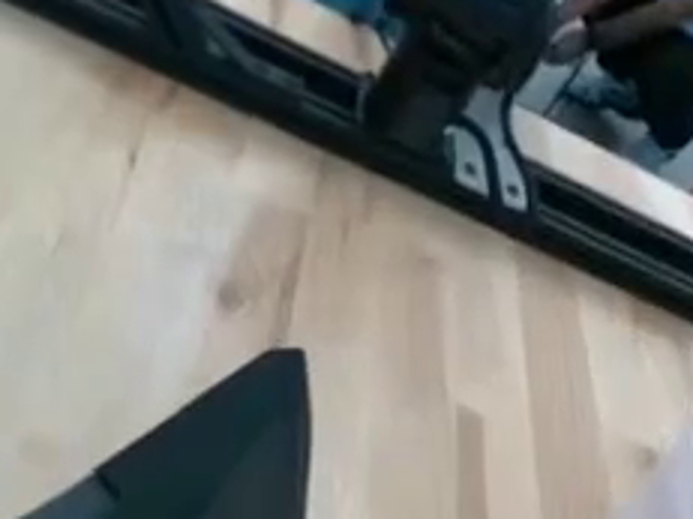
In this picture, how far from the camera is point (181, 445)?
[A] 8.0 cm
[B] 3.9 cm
A

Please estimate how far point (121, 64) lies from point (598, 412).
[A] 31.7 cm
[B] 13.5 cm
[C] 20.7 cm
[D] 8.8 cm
A

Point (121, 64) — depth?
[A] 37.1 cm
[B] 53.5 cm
B

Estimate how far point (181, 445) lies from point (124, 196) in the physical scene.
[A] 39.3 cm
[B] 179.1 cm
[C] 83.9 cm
A

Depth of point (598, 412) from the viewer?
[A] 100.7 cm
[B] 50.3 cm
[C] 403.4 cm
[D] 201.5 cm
B

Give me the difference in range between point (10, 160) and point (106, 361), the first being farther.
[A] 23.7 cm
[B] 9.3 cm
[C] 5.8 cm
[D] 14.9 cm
C

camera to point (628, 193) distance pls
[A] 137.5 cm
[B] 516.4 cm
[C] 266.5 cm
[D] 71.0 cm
D

